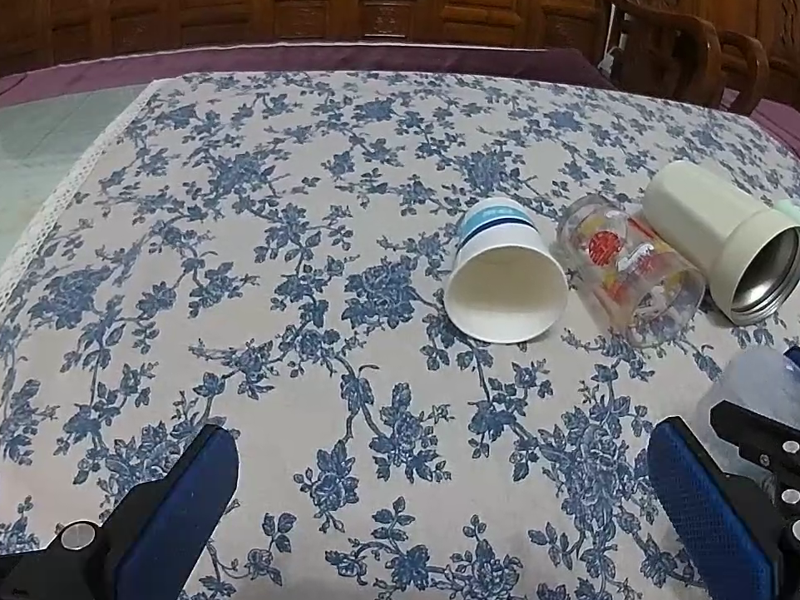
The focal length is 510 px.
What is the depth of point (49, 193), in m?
0.395
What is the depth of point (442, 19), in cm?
121.6
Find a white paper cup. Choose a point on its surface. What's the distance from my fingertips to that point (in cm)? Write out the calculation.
Where the fingertips would meet: pixel (442, 414), depth ≈ 13.1 cm
White paper cup: pixel (507, 289), depth ≈ 29.9 cm
Forward = object depth - fingertip depth = 29.9 - 13.1 = 16.8 cm
Right of the fingertips ≈ 3.8 cm
Down from the fingertips ≈ -3.0 cm
Distance = sqrt(forward^2 + right^2 + down^2) = sqrt(16.8^2 + 3.8^2 + (-3.0)^2) = 17.5 cm
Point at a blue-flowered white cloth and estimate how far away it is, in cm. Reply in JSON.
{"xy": [442, 589], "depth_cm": 19.7}
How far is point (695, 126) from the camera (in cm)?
68.6
